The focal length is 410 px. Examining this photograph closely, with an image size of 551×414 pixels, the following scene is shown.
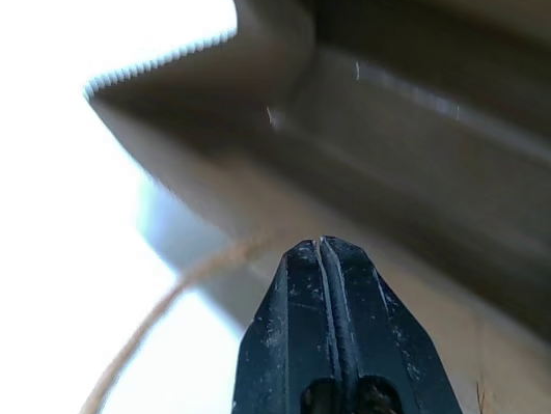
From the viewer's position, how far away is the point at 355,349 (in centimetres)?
6.1

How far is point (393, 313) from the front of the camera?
6.8 cm

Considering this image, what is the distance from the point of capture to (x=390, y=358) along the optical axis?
0.197 ft

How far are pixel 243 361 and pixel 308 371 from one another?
0.012 metres

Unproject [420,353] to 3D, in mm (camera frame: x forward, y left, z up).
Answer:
(63, -23, -23)

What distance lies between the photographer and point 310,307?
0.068 metres

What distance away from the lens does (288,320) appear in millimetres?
65

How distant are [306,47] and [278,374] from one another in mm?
213

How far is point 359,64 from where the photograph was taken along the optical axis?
9.48 inches

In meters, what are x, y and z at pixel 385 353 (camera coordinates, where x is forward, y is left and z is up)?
(0.061, -0.016, -0.022)

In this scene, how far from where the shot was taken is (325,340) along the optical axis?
63mm

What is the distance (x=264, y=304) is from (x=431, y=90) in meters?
0.194

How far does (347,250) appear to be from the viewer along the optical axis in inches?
3.30

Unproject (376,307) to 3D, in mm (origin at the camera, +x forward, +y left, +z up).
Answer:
(68, -17, -17)

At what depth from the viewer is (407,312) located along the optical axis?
69 millimetres
